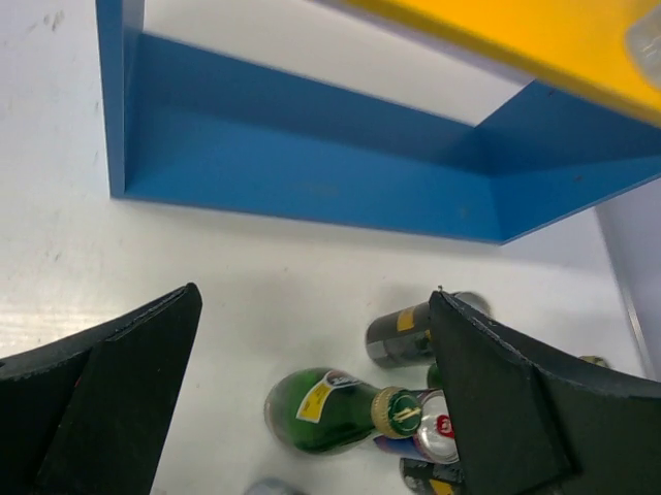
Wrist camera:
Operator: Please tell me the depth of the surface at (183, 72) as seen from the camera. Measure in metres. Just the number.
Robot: 0.442
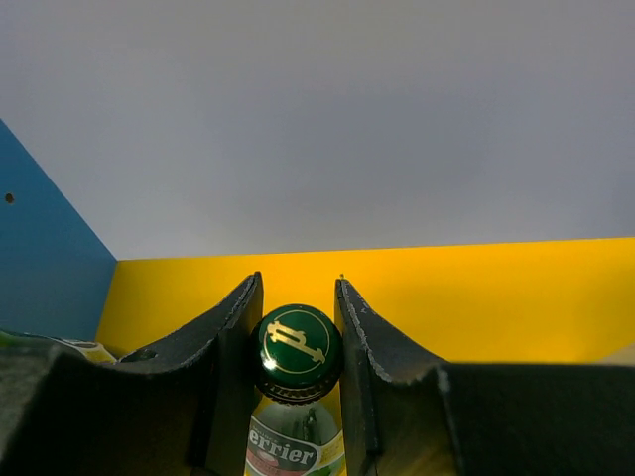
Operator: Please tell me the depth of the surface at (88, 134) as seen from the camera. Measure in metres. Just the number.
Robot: 0.453
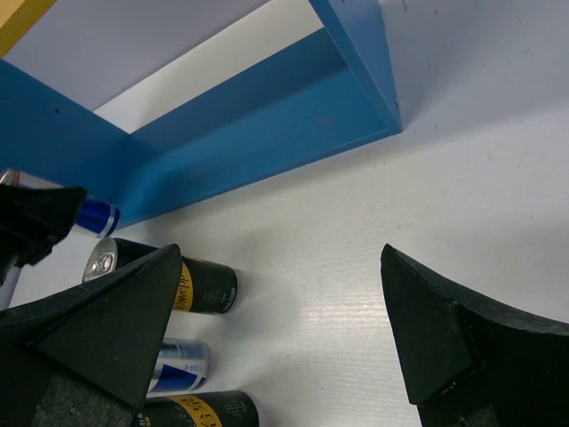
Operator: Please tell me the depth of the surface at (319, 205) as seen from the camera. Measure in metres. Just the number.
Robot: 0.378
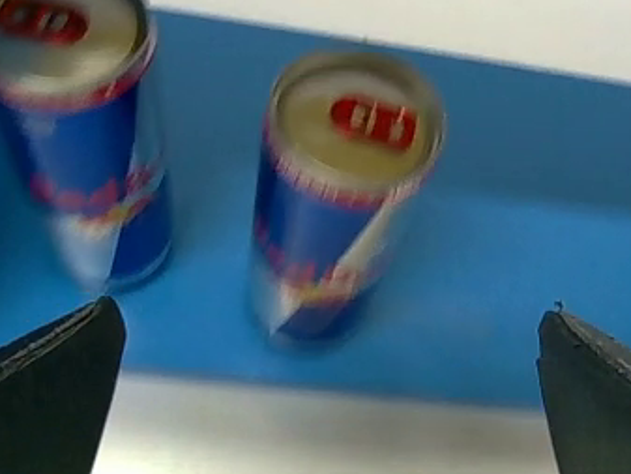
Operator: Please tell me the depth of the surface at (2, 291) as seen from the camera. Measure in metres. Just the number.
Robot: 0.310
